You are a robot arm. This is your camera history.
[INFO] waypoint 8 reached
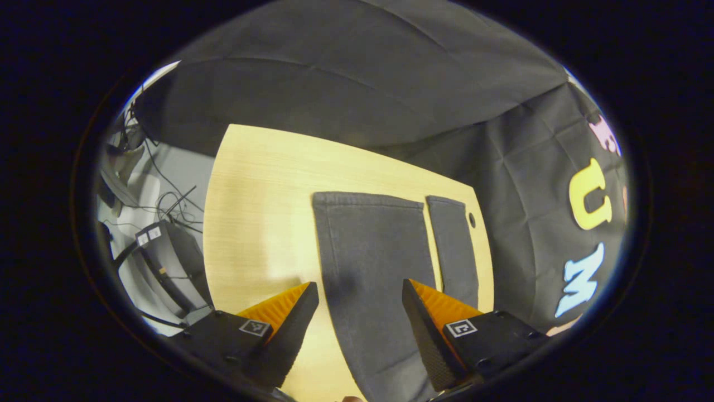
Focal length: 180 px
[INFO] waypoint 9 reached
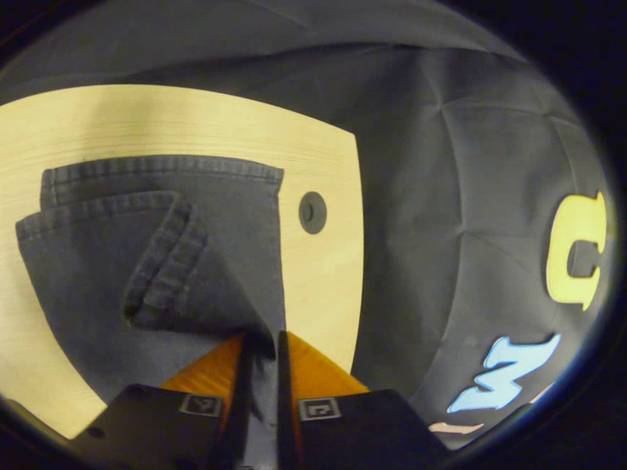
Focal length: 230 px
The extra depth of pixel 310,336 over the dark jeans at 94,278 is 9.3in.
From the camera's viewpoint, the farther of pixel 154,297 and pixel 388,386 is pixel 388,386.
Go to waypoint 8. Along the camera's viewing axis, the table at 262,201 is 7.7in out.
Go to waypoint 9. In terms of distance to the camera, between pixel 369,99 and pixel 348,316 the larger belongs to pixel 369,99.
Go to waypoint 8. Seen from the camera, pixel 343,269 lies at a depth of 8.5in.
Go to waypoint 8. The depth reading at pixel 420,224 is 13.8in.
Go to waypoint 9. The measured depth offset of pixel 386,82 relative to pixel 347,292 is 5.7in.
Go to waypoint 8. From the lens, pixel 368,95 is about 25.9in away.
